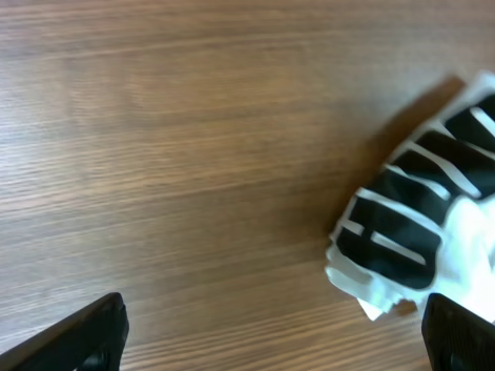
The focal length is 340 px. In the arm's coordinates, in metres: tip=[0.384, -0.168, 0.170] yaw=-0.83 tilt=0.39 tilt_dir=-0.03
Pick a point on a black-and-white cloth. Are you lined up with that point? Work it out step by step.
Black-and-white cloth: at (483, 206)
Going straight down, the gripper lands at: (213, 192)
Gap right in the picture ~ 0.202 m
Gap up in the picture ~ -0.009 m
Picture right, in the arm's axes = (cos(yaw), sin(yaw)) = (cos(-0.83), sin(-0.83)) = (0.675, -0.738)
Picture up, in the arm's axes = (-sin(yaw), cos(yaw)) = (0.738, 0.675)
Move = gap right * picture right + gap up * picture up = 0.202 * (0.675, -0.738) + (-0.009) * (0.738, 0.675) = (0.130, -0.155) m
Target = tip + move = (0.384, -0.168) + (0.130, -0.155) = (0.514, -0.323) m
Distance to move = sqrt(0.130**2 + (-0.155)**2) = 0.202 m
Lined up (within 0.02 m)? 0.202 >= 0.02, so no
